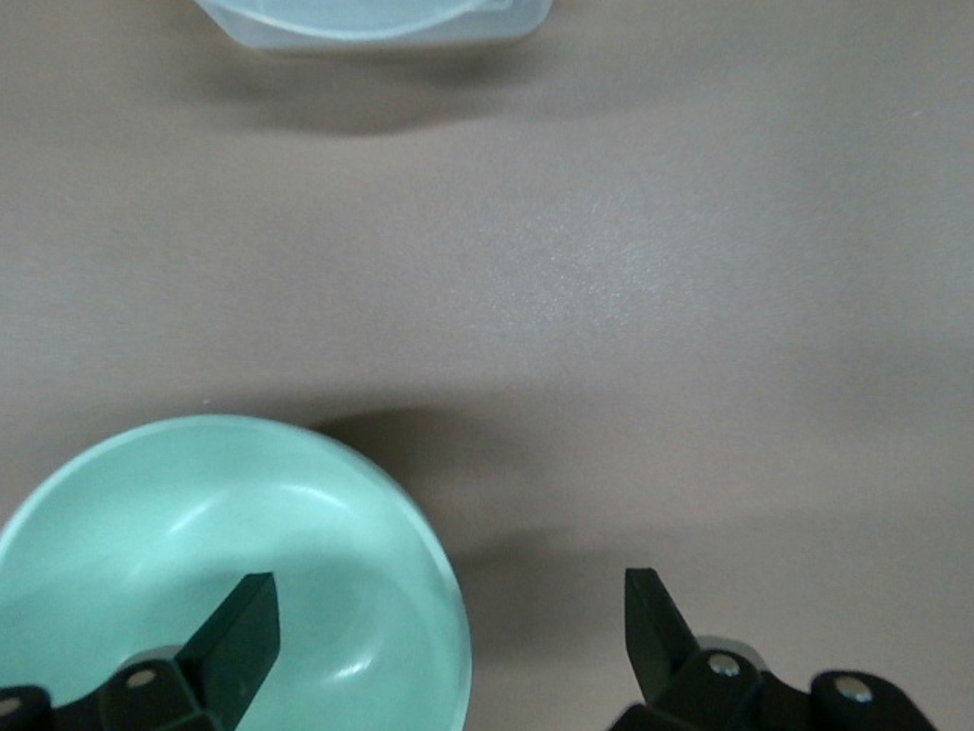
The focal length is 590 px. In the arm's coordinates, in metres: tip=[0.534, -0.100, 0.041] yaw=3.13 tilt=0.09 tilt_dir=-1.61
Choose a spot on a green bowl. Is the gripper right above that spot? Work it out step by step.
Green bowl: at (124, 552)
Going straight down, the gripper lands at: (454, 566)
Offset right in the picture ≈ -0.110 m
Offset up in the picture ≈ 0.000 m
Picture right, in the arm's axes = (cos(yaw), sin(yaw)) = (cos(3.13), sin(3.13)) = (-1.000, 0.012)
Picture up, in the arm's axes = (-sin(yaw), cos(yaw)) = (-0.012, -1.000)
Move = offset right × picture right + offset up × picture up = -0.110 × (-1.000, 0.012) + 0.000 × (-0.012, -1.000) = (0.110, -0.001) m
Target = tip + move = (0.534, -0.100) + (0.110, -0.001) = (0.644, -0.101) m
Length of the move = √(0.110² + (-0.001)²) = 0.110 m
Lined up (within 0.02 m)? 0.110 ≥ 0.02, so no
